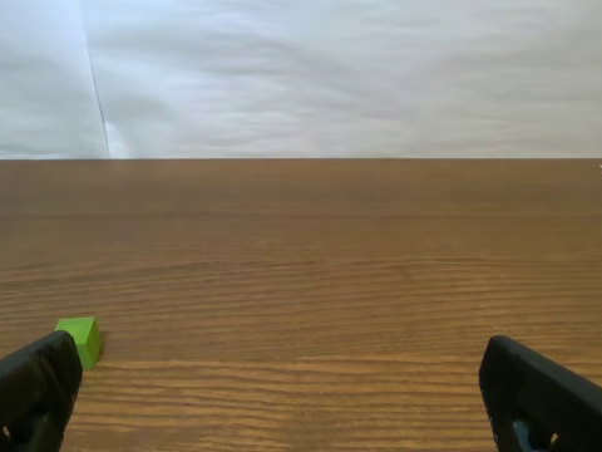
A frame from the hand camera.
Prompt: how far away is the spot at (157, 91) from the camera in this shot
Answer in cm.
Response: 56.5 centimetres

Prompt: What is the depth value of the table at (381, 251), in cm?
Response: 43.4 centimetres

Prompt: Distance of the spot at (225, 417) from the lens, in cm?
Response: 26.6 centimetres

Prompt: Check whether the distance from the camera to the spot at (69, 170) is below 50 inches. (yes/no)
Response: yes

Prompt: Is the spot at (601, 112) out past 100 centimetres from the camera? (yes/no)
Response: no

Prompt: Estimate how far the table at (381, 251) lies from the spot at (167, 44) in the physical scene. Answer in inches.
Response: 15.2 inches

